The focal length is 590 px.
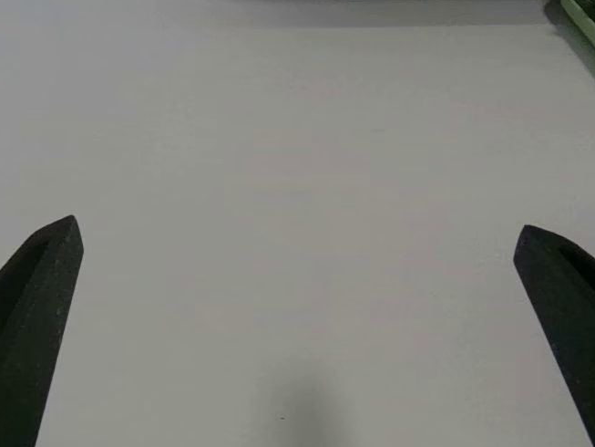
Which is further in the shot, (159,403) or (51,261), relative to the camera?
(159,403)

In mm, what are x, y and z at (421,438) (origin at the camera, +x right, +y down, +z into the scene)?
(39, 69, 187)

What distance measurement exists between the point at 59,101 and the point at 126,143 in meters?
0.06

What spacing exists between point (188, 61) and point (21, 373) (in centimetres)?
31.6

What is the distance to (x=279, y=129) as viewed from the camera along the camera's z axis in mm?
318

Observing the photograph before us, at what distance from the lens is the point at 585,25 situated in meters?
0.39

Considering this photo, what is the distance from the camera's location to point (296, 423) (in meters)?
0.19

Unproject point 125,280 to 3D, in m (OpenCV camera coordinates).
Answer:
(-0.070, 0.023, 0.234)

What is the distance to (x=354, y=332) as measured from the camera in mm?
218

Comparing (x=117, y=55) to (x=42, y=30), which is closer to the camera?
(x=117, y=55)

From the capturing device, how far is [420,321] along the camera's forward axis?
0.732 feet

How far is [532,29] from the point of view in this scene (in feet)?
1.35

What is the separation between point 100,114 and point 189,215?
0.10 metres

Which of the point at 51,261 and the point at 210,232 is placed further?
the point at 210,232

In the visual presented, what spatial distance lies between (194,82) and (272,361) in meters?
0.21

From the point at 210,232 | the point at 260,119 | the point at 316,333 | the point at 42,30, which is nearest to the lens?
the point at 316,333

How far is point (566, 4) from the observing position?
418mm

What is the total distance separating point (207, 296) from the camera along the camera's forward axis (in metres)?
0.23

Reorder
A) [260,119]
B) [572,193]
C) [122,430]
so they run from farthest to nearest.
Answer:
[260,119]
[572,193]
[122,430]

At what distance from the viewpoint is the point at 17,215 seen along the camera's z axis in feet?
0.86

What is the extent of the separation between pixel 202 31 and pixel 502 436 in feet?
1.06

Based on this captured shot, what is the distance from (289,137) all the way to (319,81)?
62 mm

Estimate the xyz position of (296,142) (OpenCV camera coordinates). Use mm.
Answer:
(-1, -42, 310)
